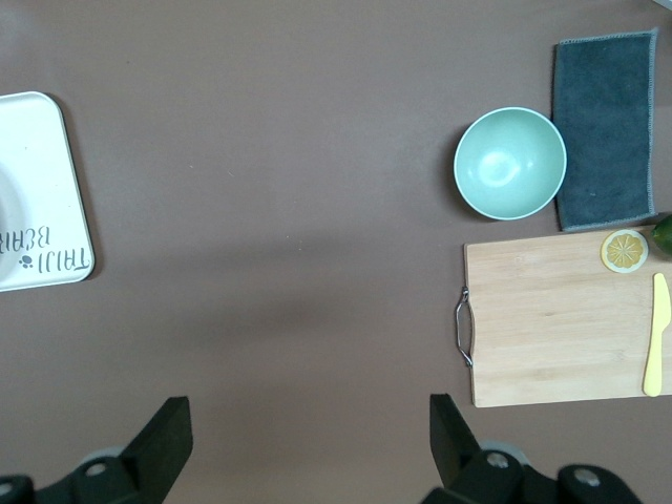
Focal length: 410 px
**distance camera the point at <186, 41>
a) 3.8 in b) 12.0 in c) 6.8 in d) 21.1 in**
d

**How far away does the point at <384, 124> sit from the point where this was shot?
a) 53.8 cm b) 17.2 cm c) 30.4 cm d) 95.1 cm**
a

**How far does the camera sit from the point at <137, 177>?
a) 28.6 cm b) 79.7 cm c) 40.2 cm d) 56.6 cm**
d

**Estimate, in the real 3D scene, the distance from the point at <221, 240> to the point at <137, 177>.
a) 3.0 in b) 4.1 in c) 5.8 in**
c

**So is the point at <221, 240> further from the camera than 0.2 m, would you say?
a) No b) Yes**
b

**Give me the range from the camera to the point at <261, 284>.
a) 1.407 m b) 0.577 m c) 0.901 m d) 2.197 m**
b

